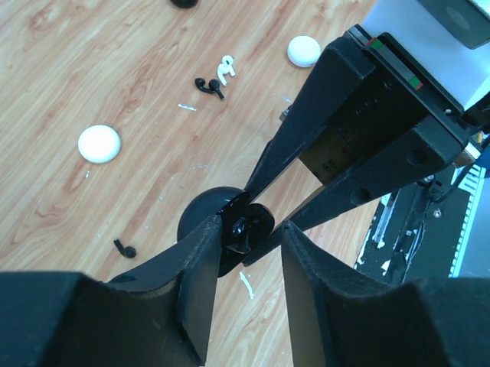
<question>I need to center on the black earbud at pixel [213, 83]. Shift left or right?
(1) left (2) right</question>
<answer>(1)</answer>
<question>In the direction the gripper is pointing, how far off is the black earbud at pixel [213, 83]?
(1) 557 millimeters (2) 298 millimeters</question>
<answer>(2)</answer>
